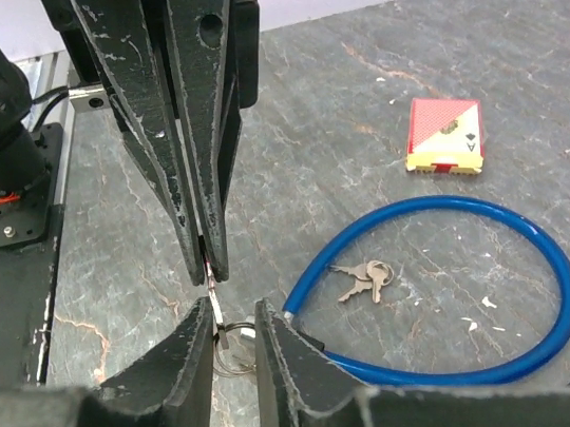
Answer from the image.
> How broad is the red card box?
roughly 6cm
